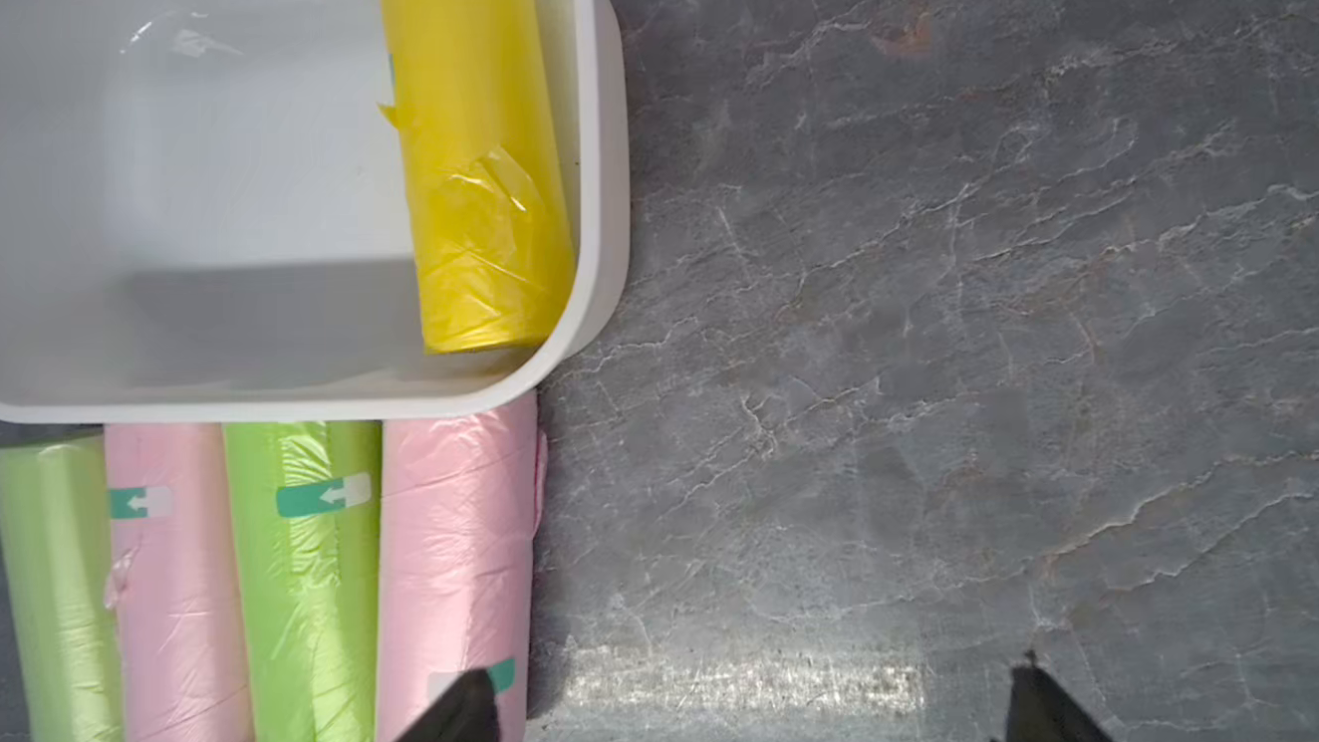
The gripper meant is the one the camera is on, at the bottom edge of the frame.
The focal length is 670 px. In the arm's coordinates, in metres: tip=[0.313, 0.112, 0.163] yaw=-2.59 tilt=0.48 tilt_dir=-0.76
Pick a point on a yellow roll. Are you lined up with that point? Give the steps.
Yellow roll: pixel (471, 114)
Where the gripper would land: (801, 483)
Error right in the image ~ -0.102 m
Error up in the image ~ 0.115 m
Image right, in the arm's axes = (cos(yaw), sin(yaw)) = (cos(-2.59), sin(-2.59)) = (-0.852, -0.524)
Image up, in the arm's axes = (-sin(yaw), cos(yaw)) = (0.524, -0.852)
Move = error right * image right + error up * image up = -0.102 * (-0.852, -0.524) + 0.115 * (0.524, -0.852) = (0.147, -0.045) m
Target = tip + move = (0.313, 0.112) + (0.147, -0.045) = (0.460, 0.067) m
Distance to move = sqrt(0.147**2 + (-0.045)**2) = 0.154 m
Lined up (within 0.02 m)? 0.154 >= 0.02, so no
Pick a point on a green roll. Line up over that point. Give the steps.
Green roll: pixel (46, 479)
Where the gripper would land: (801, 483)
Error right in the image ~ -0.268 m
Error up in the image ~ 0.001 m
Image right, in the arm's axes = (cos(yaw), sin(yaw)) = (cos(-2.59), sin(-2.59)) = (-0.852, -0.524)
Image up, in the arm's axes = (-sin(yaw), cos(yaw)) = (0.524, -0.852)
Move = error right * image right + error up * image up = -0.268 * (-0.852, -0.524) + 0.001 * (0.524, -0.852) = (0.229, 0.140) m
Target = tip + move = (0.313, 0.112) + (0.229, 0.140) = (0.542, 0.252) m
Distance to move = sqrt(0.229**2 + 0.140**2) = 0.268 m
Already lined up (within 0.02 m)? 0.268 >= 0.02, so no
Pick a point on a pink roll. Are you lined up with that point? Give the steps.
Pink roll: pixel (172, 600)
Where the gripper would land: (801, 483)
Error right in the image ~ -0.219 m
Error up in the image ~ -0.038 m
Image right, in the arm's axes = (cos(yaw), sin(yaw)) = (cos(-2.59), sin(-2.59)) = (-0.852, -0.524)
Image up, in the arm's axes = (-sin(yaw), cos(yaw)) = (0.524, -0.852)
Move = error right * image right + error up * image up = -0.219 * (-0.852, -0.524) + (-0.038) * (0.524, -0.852) = (0.167, 0.147) m
Target = tip + move = (0.313, 0.112) + (0.167, 0.147) = (0.480, 0.259) m
Distance to move = sqrt(0.167**2 + 0.147**2) = 0.222 m
Lined up (within 0.02 m)? 0.222 >= 0.02, so no
